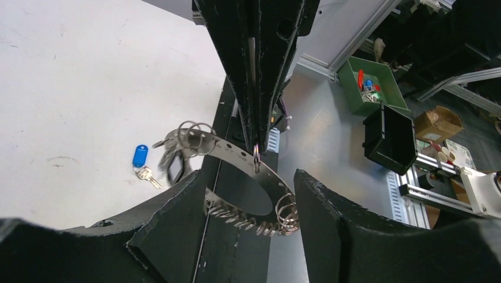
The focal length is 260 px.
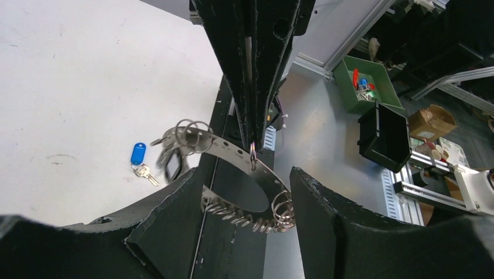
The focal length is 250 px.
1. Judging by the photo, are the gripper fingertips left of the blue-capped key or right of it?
Right.
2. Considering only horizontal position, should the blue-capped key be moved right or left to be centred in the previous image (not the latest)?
Right.
